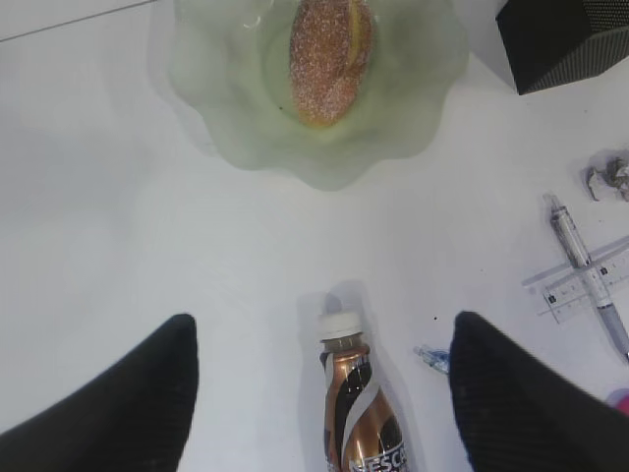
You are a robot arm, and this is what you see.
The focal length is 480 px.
Is the gripper lined up with the bread to within 3 cm? Return a boolean.
=> false
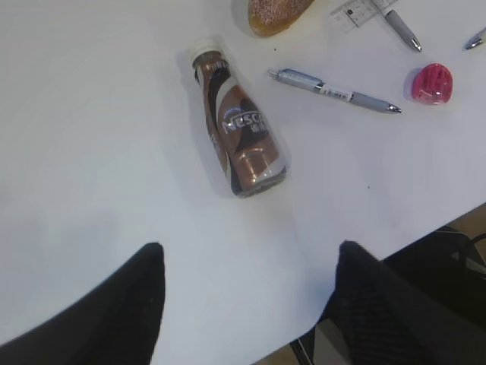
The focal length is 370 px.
Is the gripper lined up with the bread to within 4 cm? Return a boolean.
=> false
